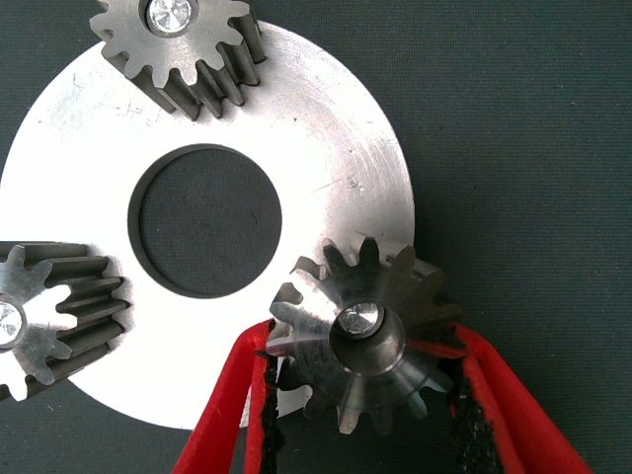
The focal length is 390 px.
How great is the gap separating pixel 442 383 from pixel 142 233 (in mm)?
107

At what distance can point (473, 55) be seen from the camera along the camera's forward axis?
0.14m

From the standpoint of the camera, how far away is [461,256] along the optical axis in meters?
0.14

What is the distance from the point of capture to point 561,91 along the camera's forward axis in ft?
0.45

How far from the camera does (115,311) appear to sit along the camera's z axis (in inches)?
4.75

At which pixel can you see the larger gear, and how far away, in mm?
(368,341), 80 mm

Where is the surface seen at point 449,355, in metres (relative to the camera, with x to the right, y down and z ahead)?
(0.026, 0.024, 0.079)

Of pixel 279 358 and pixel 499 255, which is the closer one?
pixel 279 358

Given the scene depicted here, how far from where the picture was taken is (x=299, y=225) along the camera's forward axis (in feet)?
0.42

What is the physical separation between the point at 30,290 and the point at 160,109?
6.6 cm

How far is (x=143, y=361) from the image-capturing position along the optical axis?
126 millimetres

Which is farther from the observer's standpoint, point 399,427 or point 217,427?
point 399,427

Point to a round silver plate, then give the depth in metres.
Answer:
(326,128), 0.127 metres

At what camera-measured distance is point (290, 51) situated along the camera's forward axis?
12.7 centimetres

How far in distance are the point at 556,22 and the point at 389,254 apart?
0.12m

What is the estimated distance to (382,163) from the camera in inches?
5.01

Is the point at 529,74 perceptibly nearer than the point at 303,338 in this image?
No

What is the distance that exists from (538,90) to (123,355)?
170 millimetres

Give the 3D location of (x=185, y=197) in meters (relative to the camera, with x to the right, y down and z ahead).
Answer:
(-0.048, -0.015, 0.133)
